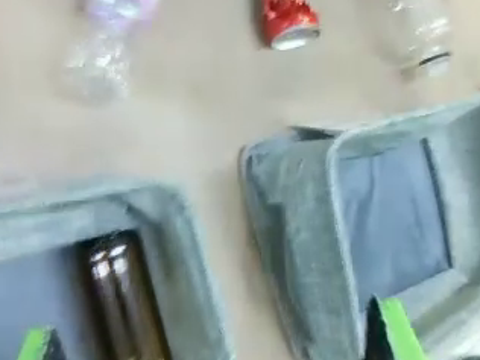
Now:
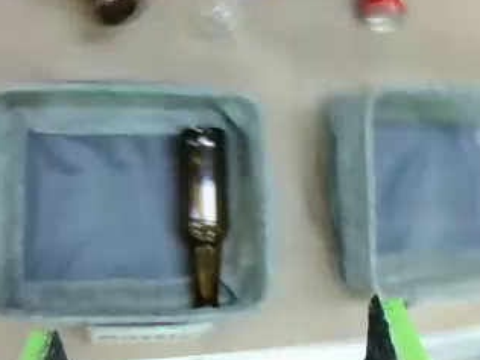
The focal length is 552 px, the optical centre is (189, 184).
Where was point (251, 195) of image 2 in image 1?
[190, 307]
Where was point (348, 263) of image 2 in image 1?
[320, 351]
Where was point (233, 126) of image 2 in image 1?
[142, 219]
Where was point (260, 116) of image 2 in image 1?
[187, 203]
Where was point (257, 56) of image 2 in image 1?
[151, 113]
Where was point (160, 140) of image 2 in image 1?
[49, 258]
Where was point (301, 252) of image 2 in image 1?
[255, 351]
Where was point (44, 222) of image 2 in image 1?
out of view
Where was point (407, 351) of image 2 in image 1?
on the gripper
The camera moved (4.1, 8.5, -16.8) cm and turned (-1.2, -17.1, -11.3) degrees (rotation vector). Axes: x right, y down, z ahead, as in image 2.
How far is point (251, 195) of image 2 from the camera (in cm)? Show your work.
Match in image 1: (190, 307)
Lens distortion: small
Corrected for the turn = (190, 307) rotated by (1.2, 17.1, 11.3) degrees = (334, 314)
Disparity in y = 314 - 195 = 119 px
Pixels from centre = 314 - 184 = 130 px
Depth = (focal length · move down - pixels from centre · move ahead) / disparity = (552 · 8.5 - 130 · (-16.8)) / 119 = (4692 - (-2184)) / 119 = 6876 / 119 = 57.8 cm
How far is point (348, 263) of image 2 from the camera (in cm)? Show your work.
Match in image 1: (320, 351)
Lens distortion: too large to triangulate
Depth by eye ≈ 58.2 cm
